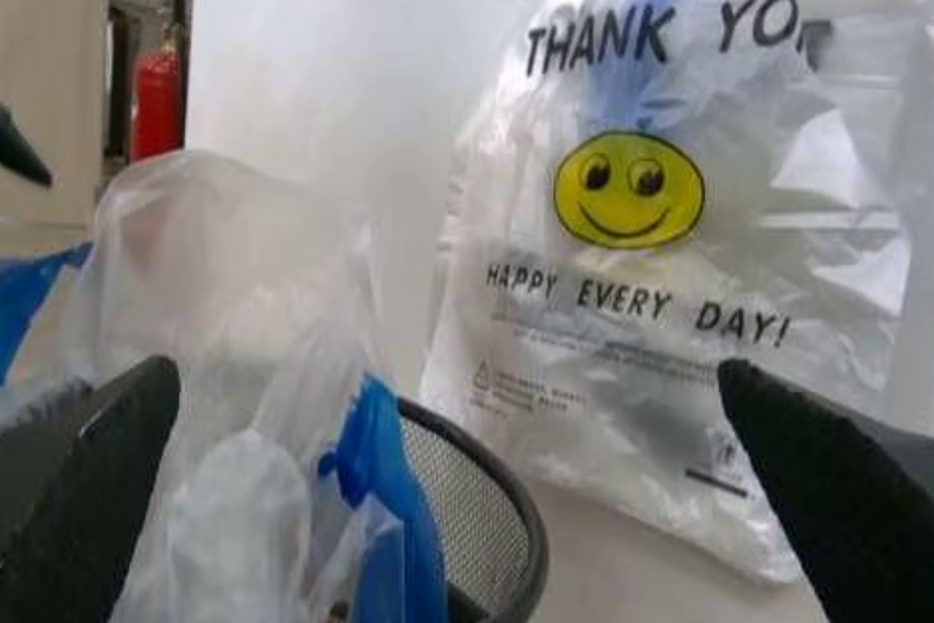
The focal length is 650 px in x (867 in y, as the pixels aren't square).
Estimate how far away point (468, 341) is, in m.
0.538
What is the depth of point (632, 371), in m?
0.435
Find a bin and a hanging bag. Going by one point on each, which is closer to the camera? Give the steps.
Bin: pixel (488, 524), depth ≈ 34.3 cm
Hanging bag: pixel (684, 219), depth ≈ 41.5 cm
Compare the depths: 34.3 < 41.5
Closer to the camera: bin
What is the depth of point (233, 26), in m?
0.925
